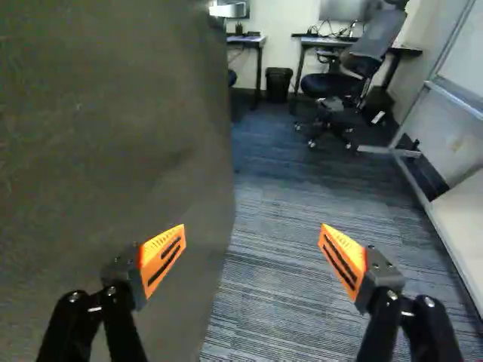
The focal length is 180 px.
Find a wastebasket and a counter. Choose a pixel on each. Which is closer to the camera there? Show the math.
Wastebasket: pixel (278, 84), depth ≈ 244.4 cm
Counter: pixel (324, 42), depth ≈ 180.8 cm
Depths: 180.8 < 244.4
Answer: counter
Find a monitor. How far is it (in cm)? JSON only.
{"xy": [343, 10], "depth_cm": 188.5}
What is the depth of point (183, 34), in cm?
32.4
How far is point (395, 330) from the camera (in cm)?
8.4
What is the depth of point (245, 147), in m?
1.782
